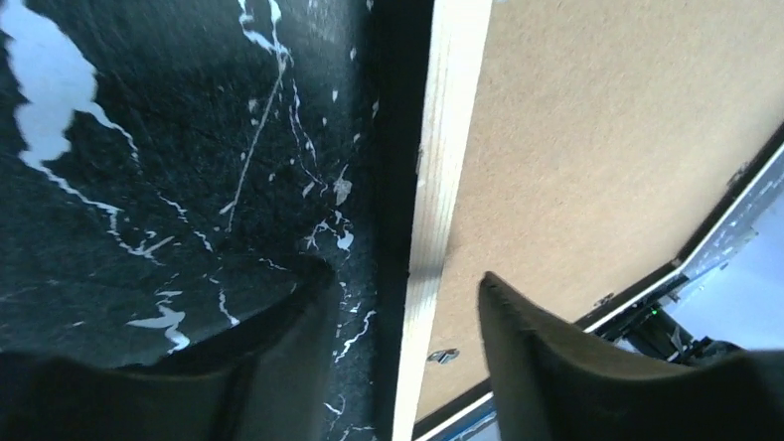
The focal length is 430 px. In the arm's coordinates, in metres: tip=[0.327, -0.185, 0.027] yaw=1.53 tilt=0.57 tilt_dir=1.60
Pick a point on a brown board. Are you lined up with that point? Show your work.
Brown board: pixel (645, 78)
Going straight down, the gripper lands at: (406, 277)
Gap right in the picture ≈ 0.109 m
Gap up in the picture ≈ 0.040 m
Picture right, in the arm's axes = (cos(yaw), sin(yaw)) = (cos(1.53), sin(1.53)) = (0.041, 0.999)
Picture up, in the arm's axes = (-sin(yaw), cos(yaw)) = (-0.999, 0.041)
Move = gap right × picture right + gap up × picture up = 0.109 × (0.041, 0.999) + 0.040 × (-0.999, 0.041) = (-0.035, 0.111) m
New position = tip + move = (0.327, -0.185) + (-0.035, 0.111) = (0.292, -0.074) m
Length of the move = √((-0.035)² + 0.111²) = 0.116 m
Lined up (within 0.02 m)? 0.116 ≥ 0.02, so no
